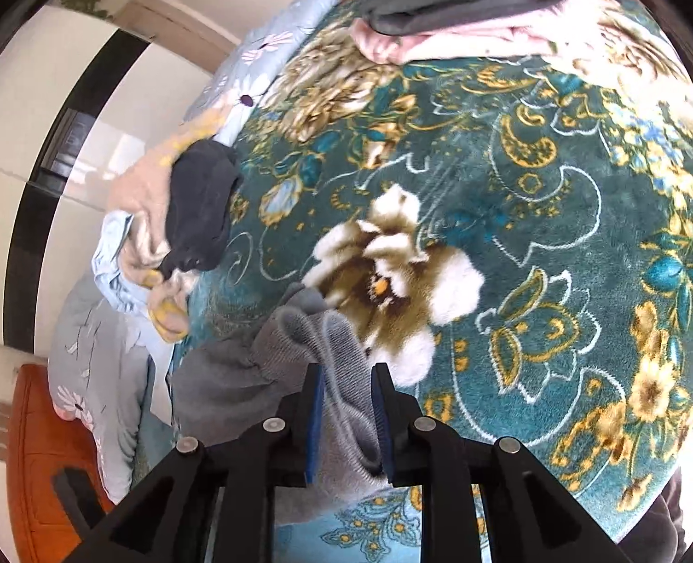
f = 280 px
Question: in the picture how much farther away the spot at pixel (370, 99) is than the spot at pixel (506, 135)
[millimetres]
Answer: About 116 mm.

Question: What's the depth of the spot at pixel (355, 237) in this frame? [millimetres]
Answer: Maybe 248 mm.

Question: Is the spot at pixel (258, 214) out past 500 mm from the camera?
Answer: no

